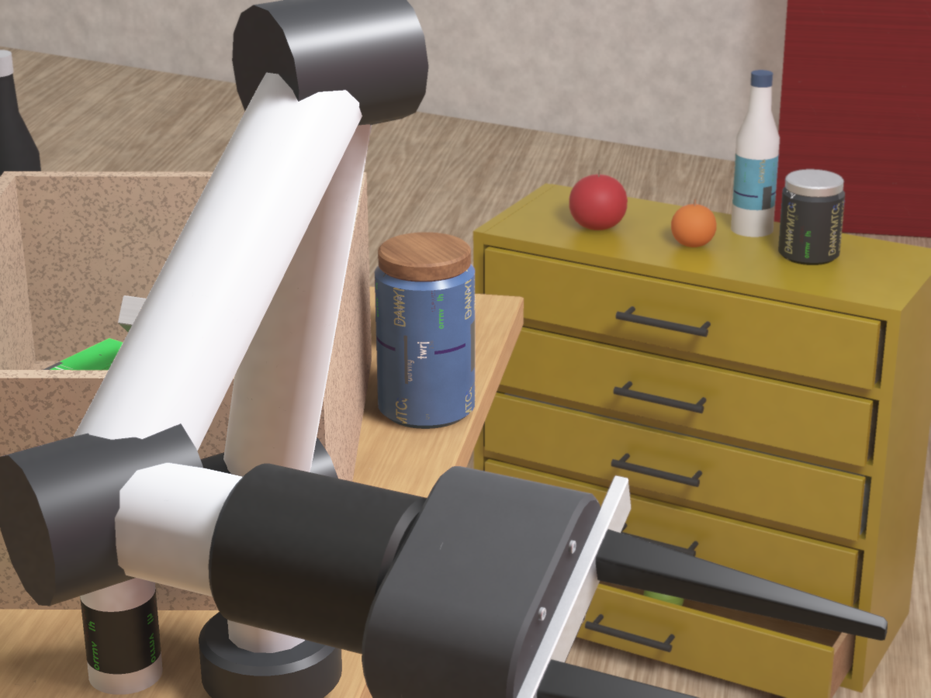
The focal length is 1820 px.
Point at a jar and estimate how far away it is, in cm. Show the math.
Location: (425, 329)
Endpoints: (424, 232), (425, 428)
Apparent size = √((425 − 424)² + (428 − 232)²) = 196 px
True size ≈ 15.5 cm
Depth = focal length × true size ÷ apparent size = 1820 × 15.5 ÷ 196 = 143.9 cm
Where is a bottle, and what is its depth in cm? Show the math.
Location: (122, 637)
Endpoints: (84, 641), (159, 633)
Apparent size = √((159 − 84)² + (641 − 633)²) = 75 px
True size ≈ 4.5 cm
Depth = focal length × true size ÷ apparent size = 1820 × 4.5 ÷ 75 = 109.2 cm
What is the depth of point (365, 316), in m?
1.488
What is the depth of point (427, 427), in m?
1.444
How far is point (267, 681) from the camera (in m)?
1.084
